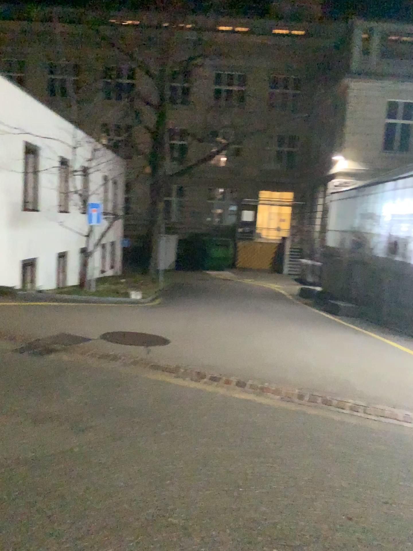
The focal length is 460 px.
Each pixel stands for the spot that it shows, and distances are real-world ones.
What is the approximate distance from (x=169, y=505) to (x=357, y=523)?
1.12m

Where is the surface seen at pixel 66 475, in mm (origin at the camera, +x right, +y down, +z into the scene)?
(-876, 1299, 2883)

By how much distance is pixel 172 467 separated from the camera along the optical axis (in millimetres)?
3115

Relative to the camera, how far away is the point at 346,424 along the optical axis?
4.16m

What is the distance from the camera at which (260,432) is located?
150 inches

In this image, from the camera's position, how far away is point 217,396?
4.56 m

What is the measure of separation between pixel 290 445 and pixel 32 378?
8.20 feet

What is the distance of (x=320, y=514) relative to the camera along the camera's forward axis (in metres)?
2.77

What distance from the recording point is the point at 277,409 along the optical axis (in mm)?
4371

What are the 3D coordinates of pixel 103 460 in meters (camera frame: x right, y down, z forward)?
(-0.70, 1.30, 3.11)

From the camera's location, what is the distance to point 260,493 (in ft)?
9.59

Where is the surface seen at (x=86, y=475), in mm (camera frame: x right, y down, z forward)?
(-760, 1310, 2908)

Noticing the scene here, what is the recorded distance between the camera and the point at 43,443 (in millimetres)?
3238

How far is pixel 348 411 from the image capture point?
447 cm
